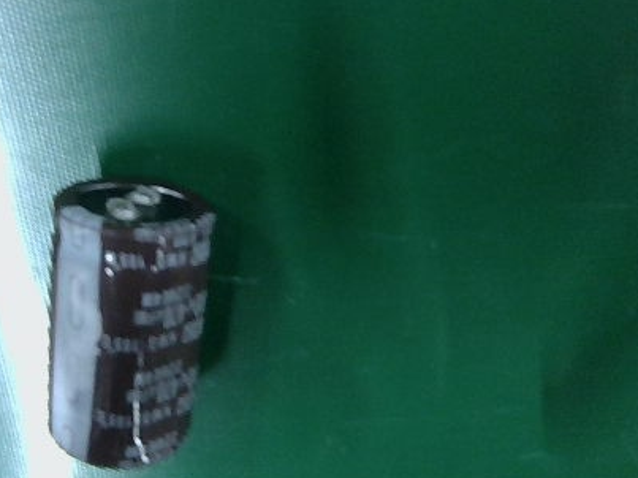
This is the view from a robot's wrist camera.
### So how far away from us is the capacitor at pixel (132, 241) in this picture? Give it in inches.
4.9 inches

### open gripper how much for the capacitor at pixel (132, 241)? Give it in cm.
2.9 centimeters

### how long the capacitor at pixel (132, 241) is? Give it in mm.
56 millimeters

